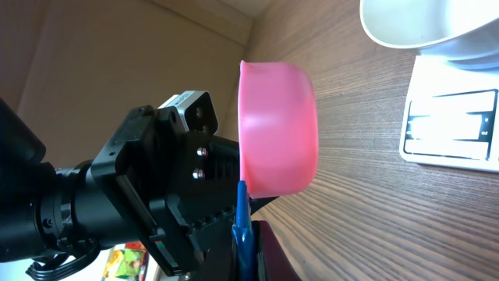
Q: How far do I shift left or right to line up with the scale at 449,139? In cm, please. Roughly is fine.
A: 17 centimetres right.
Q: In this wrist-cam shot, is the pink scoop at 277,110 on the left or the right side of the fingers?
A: Right.
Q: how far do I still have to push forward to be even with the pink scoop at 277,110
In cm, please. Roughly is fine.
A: 3 centimetres.
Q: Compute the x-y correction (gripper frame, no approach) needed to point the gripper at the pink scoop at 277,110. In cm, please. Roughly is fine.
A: 1 centimetre right; 4 centimetres up.
